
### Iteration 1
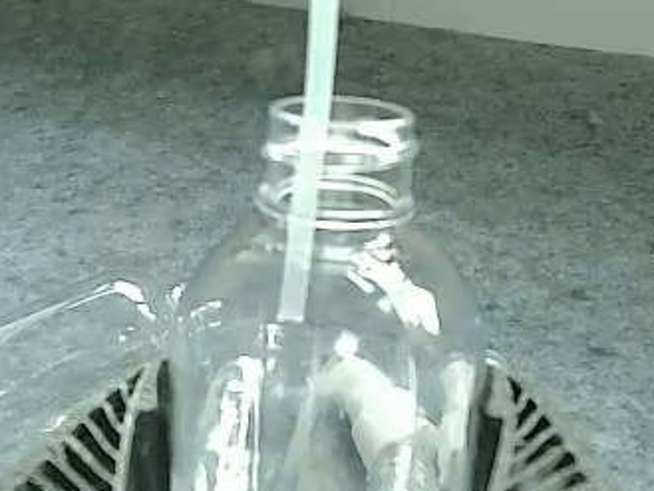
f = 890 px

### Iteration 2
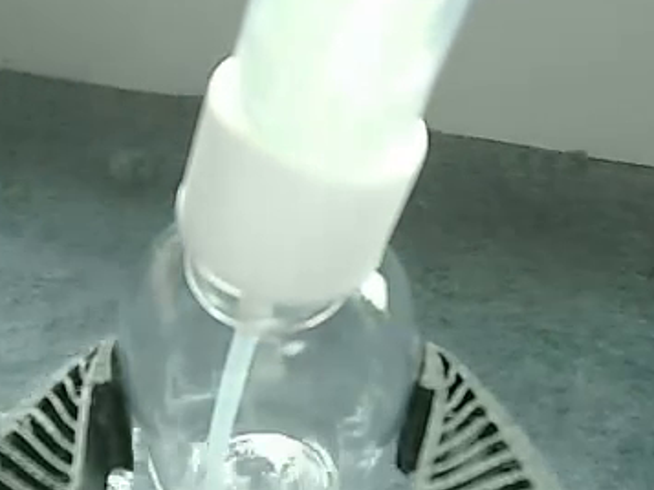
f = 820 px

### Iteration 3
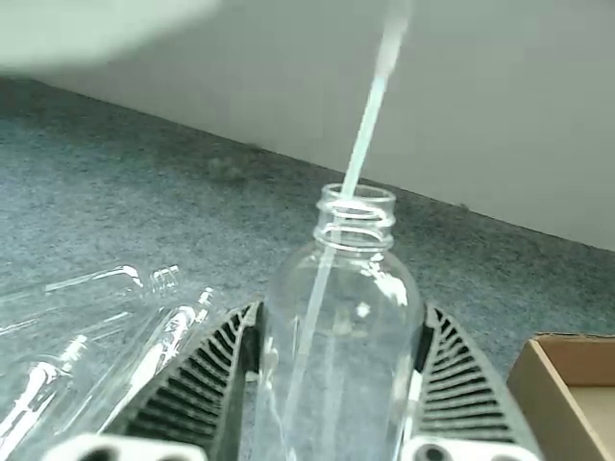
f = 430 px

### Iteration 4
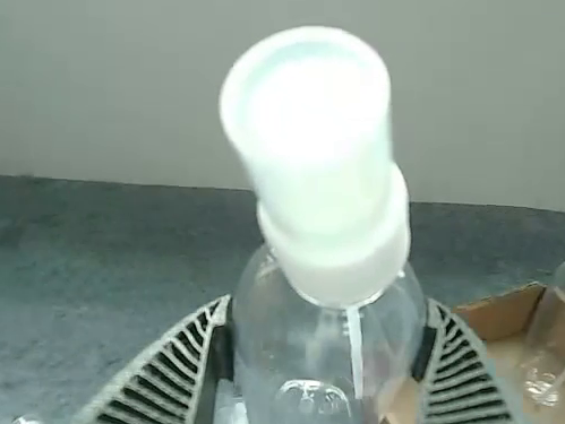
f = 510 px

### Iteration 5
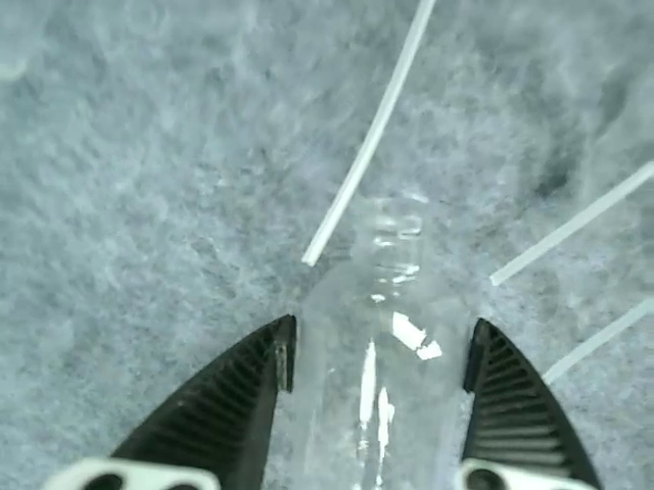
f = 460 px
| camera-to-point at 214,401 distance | 3.6 inches |
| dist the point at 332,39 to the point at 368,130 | 0.9 inches |
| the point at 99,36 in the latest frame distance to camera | 4.3 inches |
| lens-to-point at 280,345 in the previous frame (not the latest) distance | 4.2 inches |
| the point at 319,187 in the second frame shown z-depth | 3.1 inches |
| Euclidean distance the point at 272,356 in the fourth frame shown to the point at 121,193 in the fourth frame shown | 15.8 inches |
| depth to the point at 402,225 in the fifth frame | 5.0 inches |
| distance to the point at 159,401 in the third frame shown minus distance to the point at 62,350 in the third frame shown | -6.4 inches |
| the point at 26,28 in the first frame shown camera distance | 20.5 inches |
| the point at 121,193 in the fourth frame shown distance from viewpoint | 18.9 inches |
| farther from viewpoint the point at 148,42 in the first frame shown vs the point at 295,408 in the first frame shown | The point at 148,42 in the first frame shown |
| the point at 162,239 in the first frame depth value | 13.7 inches |
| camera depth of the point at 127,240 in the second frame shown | 16.7 inches |
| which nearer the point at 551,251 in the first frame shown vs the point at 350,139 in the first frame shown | The point at 350,139 in the first frame shown |
